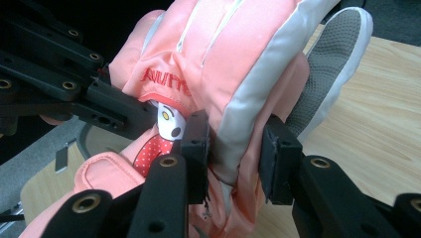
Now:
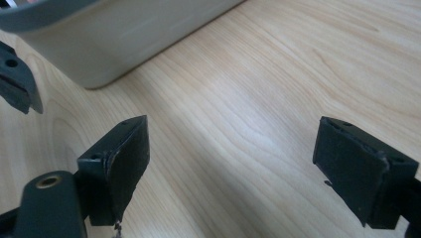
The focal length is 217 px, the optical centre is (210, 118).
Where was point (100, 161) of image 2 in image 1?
on the gripper
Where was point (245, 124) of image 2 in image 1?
out of view
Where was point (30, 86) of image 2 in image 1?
moved
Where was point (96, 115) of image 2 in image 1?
out of view
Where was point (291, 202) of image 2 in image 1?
out of view
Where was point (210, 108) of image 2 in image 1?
out of view
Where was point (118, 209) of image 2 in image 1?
on the gripper
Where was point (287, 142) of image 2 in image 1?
out of view
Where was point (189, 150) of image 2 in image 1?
out of view
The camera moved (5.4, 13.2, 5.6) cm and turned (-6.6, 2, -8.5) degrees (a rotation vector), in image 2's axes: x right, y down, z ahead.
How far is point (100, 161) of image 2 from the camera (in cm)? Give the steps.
Match in image 1: it moves with the camera, so can't triangulate
Depth by eye ≈ 6.0 cm
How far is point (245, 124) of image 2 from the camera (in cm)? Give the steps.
Match in image 1: out of view, so can't triangulate
Depth by eye ≈ 16.9 cm
